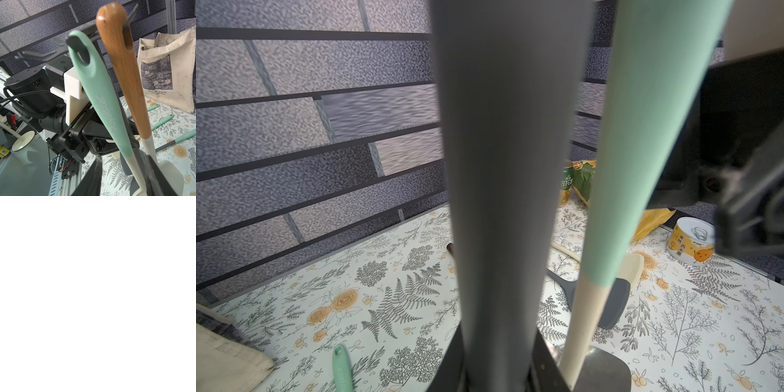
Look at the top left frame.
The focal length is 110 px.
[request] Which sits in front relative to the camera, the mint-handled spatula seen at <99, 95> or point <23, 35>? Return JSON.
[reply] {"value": "mint-handled spatula seen at <99, 95>"}
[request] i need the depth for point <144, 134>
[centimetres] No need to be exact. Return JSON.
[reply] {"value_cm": 12}
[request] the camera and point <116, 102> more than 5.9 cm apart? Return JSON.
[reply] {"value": true}
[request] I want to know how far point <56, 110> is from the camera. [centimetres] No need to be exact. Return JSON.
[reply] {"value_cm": 23}
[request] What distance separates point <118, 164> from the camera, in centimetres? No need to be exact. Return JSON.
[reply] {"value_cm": 41}
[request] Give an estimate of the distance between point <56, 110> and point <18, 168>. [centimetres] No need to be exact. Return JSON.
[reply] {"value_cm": 63}
